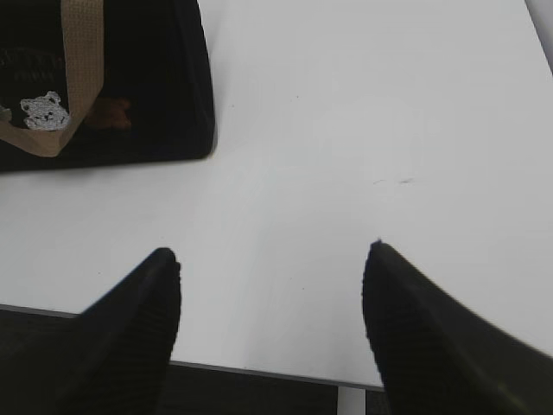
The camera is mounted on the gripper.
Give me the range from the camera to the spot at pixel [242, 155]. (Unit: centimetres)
approximately 40.8 centimeters

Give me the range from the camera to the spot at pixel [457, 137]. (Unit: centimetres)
approximately 41.7 centimeters

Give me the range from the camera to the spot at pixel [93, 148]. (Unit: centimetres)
approximately 37.6 centimeters

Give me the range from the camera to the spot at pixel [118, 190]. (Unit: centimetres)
approximately 38.7 centimeters

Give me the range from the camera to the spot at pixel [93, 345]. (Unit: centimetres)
approximately 7.3 centimeters

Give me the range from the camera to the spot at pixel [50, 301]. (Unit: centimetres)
approximately 33.3 centimeters

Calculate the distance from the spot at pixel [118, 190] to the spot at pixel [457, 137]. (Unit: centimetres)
approximately 32.6 centimeters

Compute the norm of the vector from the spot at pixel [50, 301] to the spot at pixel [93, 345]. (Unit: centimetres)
approximately 30.4 centimeters

